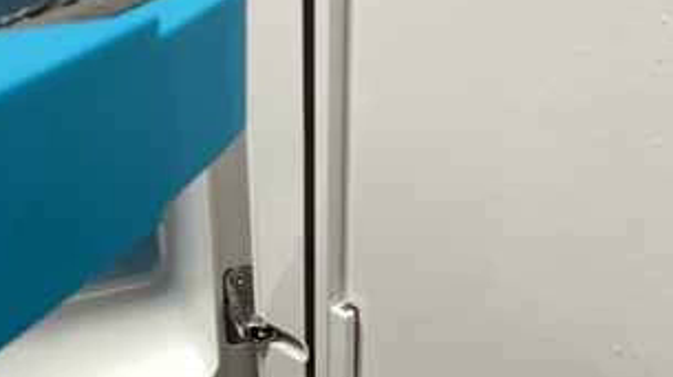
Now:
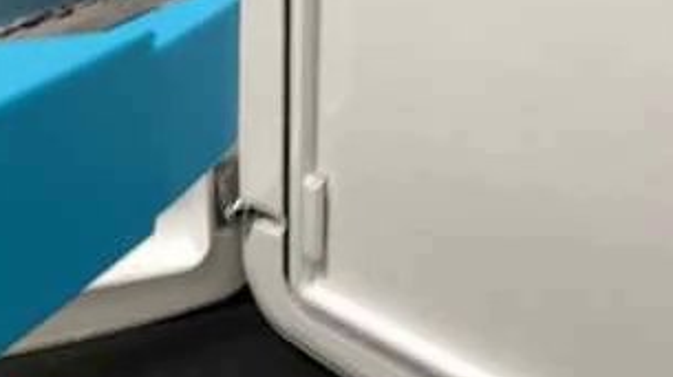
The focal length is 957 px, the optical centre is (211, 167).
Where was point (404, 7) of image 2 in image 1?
[455, 130]
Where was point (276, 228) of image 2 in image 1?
[299, 352]
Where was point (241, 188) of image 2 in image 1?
[256, 305]
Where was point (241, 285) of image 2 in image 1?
out of view
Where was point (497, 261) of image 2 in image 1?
out of view
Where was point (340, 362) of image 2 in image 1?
out of view
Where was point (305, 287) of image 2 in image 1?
out of view
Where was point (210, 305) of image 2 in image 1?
out of view
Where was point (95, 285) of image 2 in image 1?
out of view
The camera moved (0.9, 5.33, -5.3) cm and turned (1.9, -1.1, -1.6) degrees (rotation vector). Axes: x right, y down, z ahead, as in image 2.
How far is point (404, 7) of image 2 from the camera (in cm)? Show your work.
In image 1: (455, 130)
Lens distortion: small
Corrected for the turn = (455, 130) rotated by (-1.9, 1.1, 1.6) degrees = (475, 169)
Parallax in y = 169 - 7 = 162 px
Pixels from centre = 169 - 167 = 2 px
Depth = (focal length * move down - pixels from centre * move ahead) / parallax = (957 * 5.33 - 2 * (-5.3)) / 162 = (5100.81 - (-10.6)) / 162 = 5111.41 / 162 = 31.6 cm
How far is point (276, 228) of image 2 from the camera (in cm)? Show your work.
In image 1: (299, 352)
Lens distortion: small
Corrected for the turn = (299, 352) rotated by (-1.9, 1.1, 1.6) degrees = (313, 388)
Parallax in y = 388 - 228 = 160 px
Pixels from centre = 388 - 167 = 221 px
Depth = (focal length * move down - pixels from centre * move ahead) / parallax = (957 * 5.33 - 221 * (-5.3)) / 160 = (5100.81 - (-1171.3)) / 160 = 6272.11 / 160 = 39.2 cm
